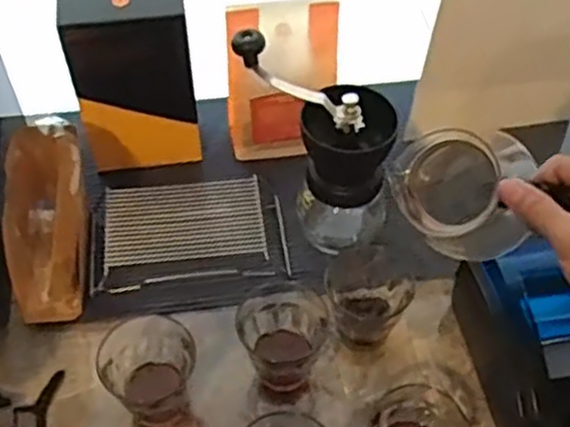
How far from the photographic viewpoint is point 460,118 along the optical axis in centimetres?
77.1

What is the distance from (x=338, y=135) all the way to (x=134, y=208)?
0.728 feet

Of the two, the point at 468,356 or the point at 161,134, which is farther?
the point at 161,134

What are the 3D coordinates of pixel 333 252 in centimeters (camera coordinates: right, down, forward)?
(5.0, 4.0, 76.2)

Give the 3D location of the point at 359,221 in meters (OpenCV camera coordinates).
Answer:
(0.079, 0.009, 0.779)

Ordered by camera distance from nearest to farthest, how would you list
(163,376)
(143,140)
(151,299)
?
(163,376)
(151,299)
(143,140)

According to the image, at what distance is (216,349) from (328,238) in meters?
0.17

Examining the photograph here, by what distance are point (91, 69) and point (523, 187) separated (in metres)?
0.42

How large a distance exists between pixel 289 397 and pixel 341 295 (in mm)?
108

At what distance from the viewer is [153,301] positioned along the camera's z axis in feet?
2.42

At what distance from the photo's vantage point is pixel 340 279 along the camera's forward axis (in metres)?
0.75

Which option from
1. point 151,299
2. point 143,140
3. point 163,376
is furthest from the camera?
point 143,140

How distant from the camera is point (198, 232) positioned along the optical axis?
0.75 meters

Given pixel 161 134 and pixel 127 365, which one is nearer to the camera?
pixel 127 365

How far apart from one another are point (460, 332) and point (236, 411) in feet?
0.74

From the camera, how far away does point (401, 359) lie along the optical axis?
72.2 centimetres

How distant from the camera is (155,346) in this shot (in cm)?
67.6

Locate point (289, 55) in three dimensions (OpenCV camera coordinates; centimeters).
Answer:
(0.5, -16.1, 76.1)

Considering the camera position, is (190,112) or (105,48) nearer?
(105,48)

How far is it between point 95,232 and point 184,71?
7.27 inches

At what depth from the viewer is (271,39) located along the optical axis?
2.470ft

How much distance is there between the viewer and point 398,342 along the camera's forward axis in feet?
2.34

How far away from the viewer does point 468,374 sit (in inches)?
26.86
